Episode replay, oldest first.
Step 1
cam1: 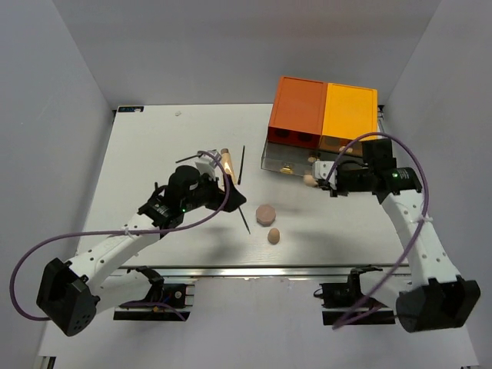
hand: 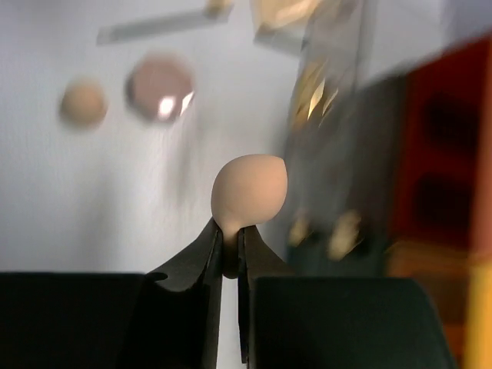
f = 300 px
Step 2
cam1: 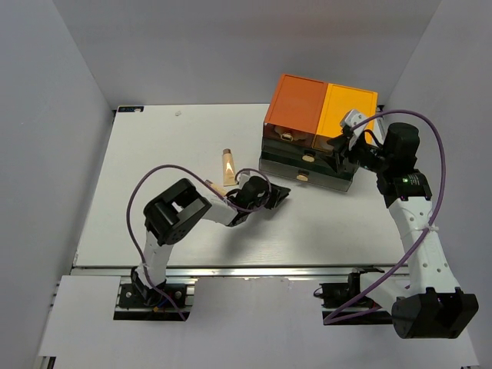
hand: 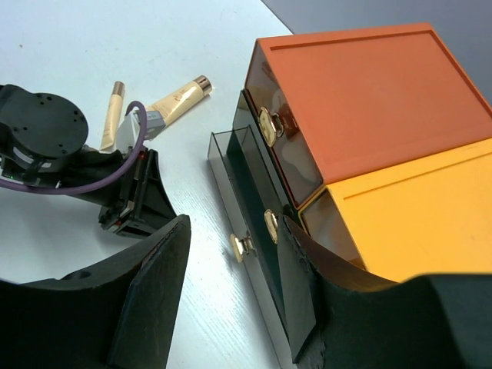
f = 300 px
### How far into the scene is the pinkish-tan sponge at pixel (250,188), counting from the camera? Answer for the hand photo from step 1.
about 5.0 inches

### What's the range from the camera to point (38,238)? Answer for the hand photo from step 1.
about 11.5 inches

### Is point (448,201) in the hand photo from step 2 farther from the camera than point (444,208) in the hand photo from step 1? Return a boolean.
true

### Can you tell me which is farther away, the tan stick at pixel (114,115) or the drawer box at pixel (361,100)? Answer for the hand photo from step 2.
the tan stick

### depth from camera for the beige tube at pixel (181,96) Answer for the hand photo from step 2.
about 19.9 inches

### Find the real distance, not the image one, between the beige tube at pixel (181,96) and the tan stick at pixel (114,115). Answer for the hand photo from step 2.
about 4.4 inches

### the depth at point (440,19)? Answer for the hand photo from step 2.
about 17.3 inches

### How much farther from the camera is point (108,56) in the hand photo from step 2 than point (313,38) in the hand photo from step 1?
4.1 inches

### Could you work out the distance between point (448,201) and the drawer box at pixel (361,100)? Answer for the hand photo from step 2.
about 4.8 inches

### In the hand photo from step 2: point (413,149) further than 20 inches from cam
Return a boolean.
false

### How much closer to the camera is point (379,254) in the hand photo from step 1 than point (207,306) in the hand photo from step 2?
5.5 inches

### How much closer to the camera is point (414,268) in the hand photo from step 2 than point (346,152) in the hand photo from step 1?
3.9 inches

